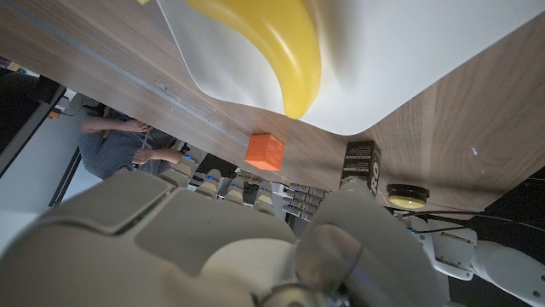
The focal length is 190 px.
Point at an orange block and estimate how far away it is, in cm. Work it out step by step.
Position in the image: (266, 147)
Endpoints: (248, 148), (282, 154)
Apparent span = √((282 - 248)² + (154 - 148)²) = 35 px
True span ≈ 7.1 cm
Distance from the camera = focal length · true span / apparent span = 190 · 7.1 / 35 = 38.5 cm
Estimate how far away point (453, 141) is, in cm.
23.5
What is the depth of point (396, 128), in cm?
24.1
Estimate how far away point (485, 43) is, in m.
0.106
